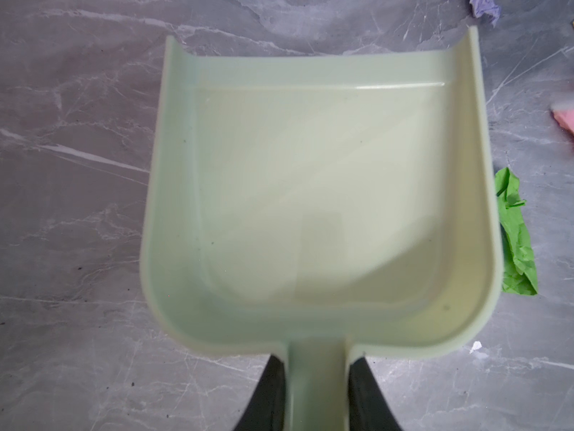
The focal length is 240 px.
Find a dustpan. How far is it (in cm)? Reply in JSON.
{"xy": [321, 252], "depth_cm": 10.5}
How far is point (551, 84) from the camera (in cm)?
24.9
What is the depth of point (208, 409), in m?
0.203
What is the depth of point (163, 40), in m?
0.223
